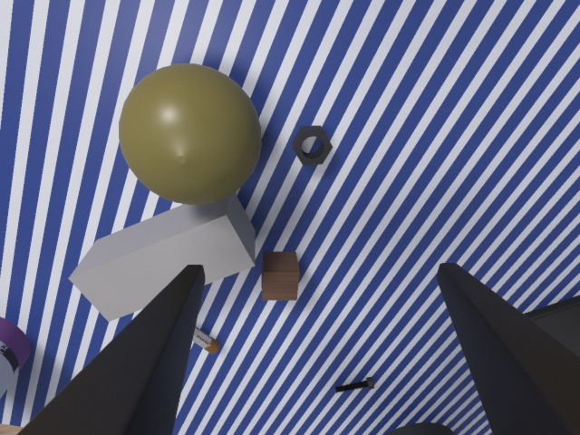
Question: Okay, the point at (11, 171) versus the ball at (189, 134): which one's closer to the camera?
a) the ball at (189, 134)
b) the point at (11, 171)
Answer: a)

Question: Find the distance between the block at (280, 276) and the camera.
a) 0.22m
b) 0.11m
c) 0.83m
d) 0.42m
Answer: a)

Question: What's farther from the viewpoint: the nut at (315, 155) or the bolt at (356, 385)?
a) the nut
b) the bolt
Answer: b)

